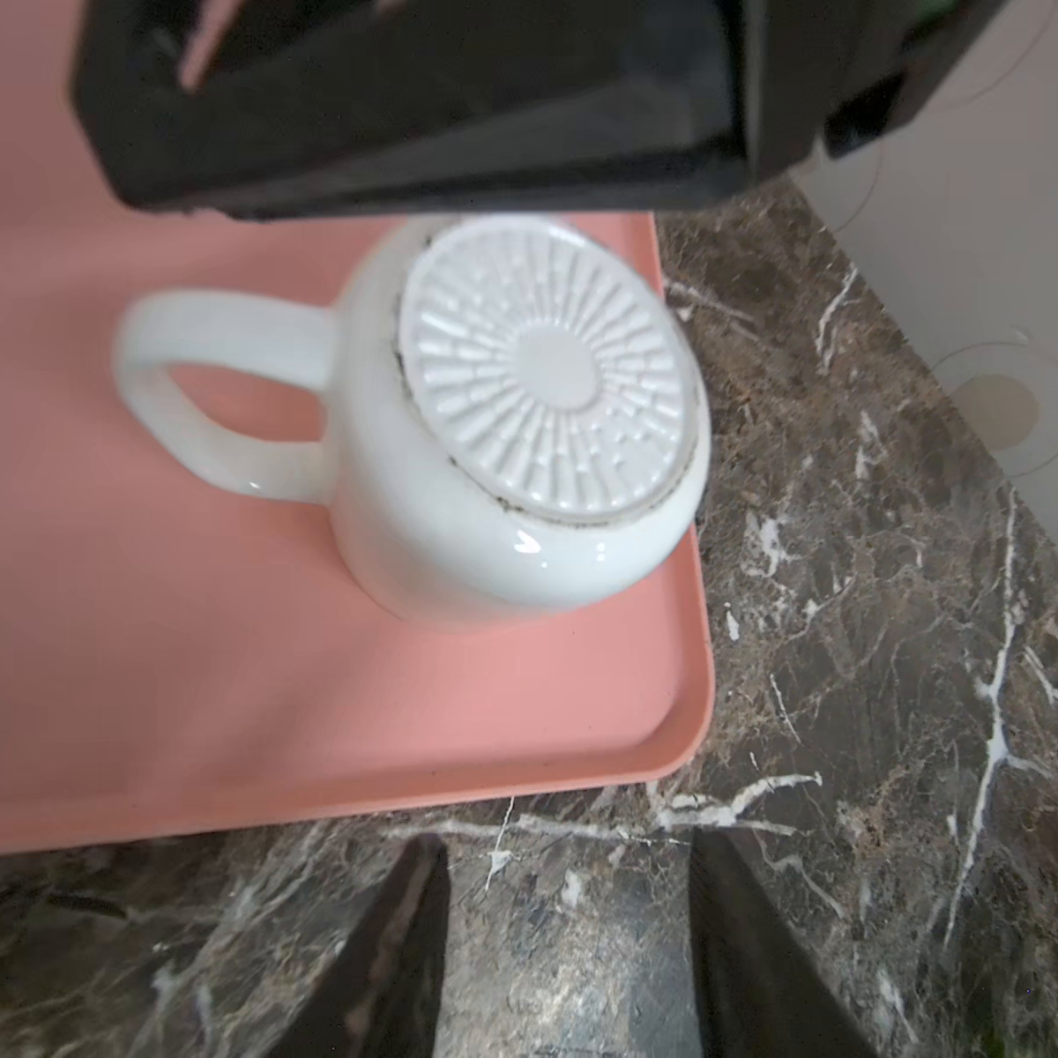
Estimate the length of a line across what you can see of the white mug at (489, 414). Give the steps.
Real size ~ 13.2 cm
Endpoints: (228, 490), (693, 356)
Apparent size = sqrt((693 - 228)**2 + (490 - 356)**2) = 484 px
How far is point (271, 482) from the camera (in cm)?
16.8
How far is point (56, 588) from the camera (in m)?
0.150
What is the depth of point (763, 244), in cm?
34.0
